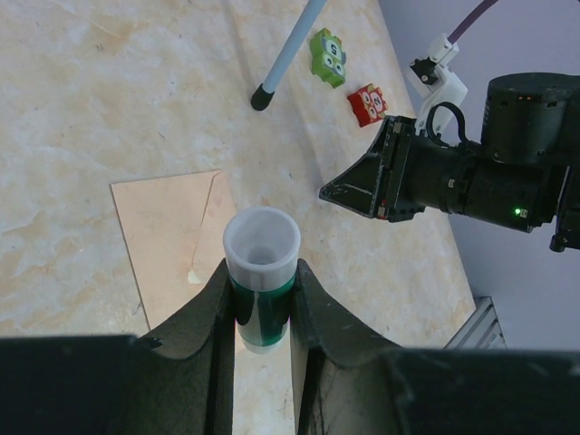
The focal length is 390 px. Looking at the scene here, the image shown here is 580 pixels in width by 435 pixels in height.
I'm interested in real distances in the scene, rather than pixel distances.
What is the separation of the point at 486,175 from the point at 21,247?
35.1cm

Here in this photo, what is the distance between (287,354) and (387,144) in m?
0.224

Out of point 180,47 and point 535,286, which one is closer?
point 180,47

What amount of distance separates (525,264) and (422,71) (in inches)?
20.10

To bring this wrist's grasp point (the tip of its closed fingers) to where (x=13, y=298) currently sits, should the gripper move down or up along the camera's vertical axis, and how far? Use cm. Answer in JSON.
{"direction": "down", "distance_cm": 3.1}

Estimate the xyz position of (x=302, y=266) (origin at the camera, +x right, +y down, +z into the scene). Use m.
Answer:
(0.004, 0.018, 0.143)

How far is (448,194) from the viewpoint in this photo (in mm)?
352

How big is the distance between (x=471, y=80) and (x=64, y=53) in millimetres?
654

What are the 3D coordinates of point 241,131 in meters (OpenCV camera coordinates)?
(-0.050, -0.088, 0.400)

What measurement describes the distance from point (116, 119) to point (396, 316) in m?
0.419

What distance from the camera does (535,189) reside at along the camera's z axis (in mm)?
311

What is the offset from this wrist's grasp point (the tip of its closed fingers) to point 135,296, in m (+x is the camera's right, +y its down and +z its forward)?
(-0.107, 0.040, 0.138)

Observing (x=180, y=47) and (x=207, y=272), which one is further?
(x=180, y=47)

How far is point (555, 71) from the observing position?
628mm

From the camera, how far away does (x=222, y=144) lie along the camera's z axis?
37.9 centimetres

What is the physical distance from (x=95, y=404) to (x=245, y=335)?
10.7 centimetres

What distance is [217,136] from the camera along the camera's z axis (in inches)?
14.82

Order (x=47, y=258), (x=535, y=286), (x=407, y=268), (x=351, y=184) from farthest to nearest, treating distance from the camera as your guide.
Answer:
(x=535, y=286), (x=407, y=268), (x=351, y=184), (x=47, y=258)

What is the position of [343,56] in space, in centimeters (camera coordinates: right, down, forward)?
(7.2, -22.2, 54.5)

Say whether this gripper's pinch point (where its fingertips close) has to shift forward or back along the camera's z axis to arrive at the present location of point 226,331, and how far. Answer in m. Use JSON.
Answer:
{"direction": "back", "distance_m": 0.053}

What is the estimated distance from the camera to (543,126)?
0.285 m

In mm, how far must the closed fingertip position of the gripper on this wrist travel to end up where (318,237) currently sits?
306

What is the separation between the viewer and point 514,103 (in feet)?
0.938

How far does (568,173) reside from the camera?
300 millimetres

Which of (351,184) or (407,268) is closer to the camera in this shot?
(351,184)

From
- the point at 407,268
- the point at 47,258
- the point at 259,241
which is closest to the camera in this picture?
the point at 259,241

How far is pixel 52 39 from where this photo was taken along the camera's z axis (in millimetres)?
281
